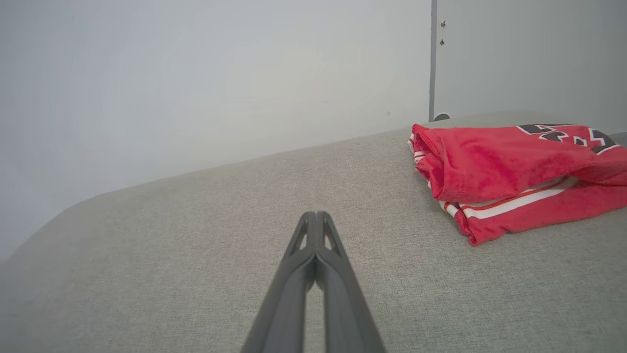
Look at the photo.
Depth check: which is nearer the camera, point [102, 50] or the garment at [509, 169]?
the garment at [509, 169]
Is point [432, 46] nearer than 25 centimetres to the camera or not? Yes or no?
no
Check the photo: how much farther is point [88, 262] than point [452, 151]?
approx. 7.3 centimetres
